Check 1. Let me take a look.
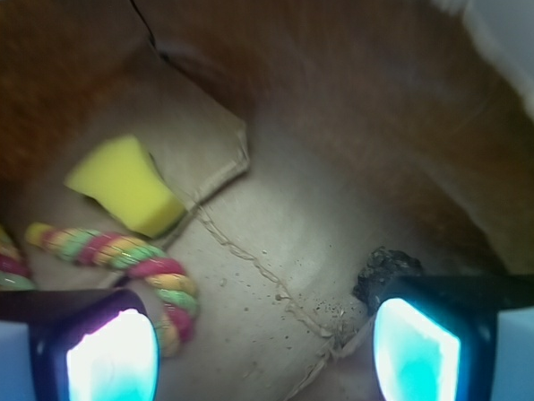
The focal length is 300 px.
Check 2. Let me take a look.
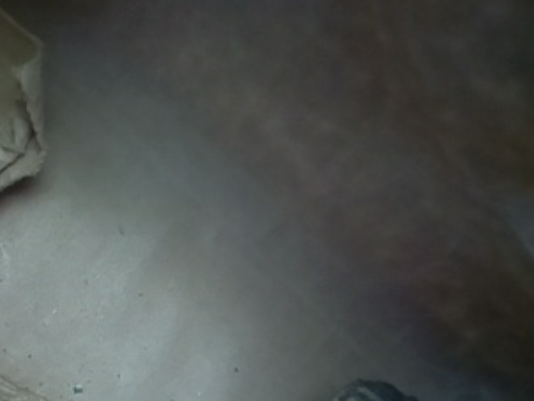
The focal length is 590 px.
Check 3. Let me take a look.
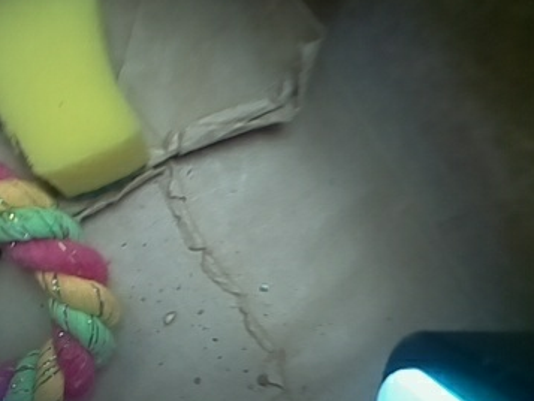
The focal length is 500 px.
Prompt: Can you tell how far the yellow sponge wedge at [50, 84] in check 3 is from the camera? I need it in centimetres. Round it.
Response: ~11 centimeters

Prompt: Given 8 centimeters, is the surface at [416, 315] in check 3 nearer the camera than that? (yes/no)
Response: no

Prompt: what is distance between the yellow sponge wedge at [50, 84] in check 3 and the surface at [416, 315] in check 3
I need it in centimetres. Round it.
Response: ~12 centimeters

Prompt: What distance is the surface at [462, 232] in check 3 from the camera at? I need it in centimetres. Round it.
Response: ~16 centimeters

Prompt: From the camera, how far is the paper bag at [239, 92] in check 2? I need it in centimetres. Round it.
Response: ~14 centimeters

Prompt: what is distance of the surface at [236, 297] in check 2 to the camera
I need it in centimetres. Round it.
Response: ~14 centimeters

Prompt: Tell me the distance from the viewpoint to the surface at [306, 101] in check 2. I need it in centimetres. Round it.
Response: ~13 centimeters

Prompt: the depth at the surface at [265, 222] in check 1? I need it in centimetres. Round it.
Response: ~17 centimeters

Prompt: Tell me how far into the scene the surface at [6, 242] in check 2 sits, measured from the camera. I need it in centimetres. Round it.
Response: ~13 centimeters

